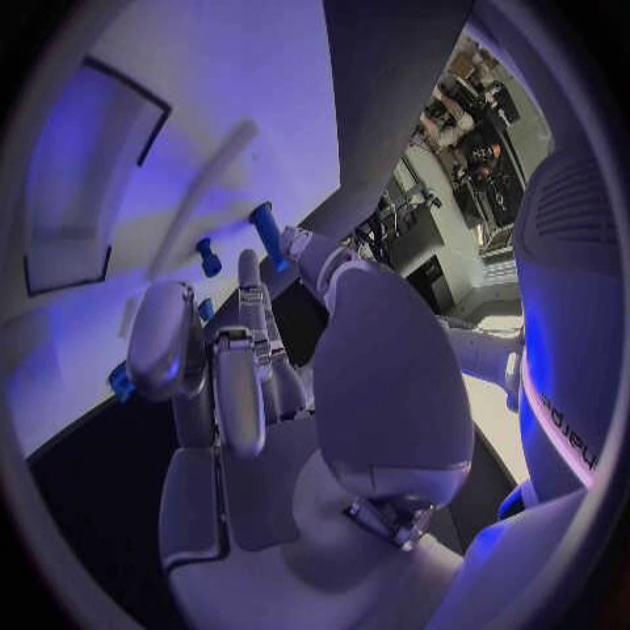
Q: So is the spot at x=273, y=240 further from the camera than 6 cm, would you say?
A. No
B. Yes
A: B
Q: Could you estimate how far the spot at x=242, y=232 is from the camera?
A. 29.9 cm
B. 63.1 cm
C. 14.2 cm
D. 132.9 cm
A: C
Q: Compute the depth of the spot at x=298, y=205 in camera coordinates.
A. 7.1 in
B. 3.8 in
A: A
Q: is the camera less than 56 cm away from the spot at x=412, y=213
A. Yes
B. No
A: B
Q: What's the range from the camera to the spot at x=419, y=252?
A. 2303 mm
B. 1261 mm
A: B
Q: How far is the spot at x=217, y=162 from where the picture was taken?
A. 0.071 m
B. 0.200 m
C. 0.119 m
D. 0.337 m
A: A
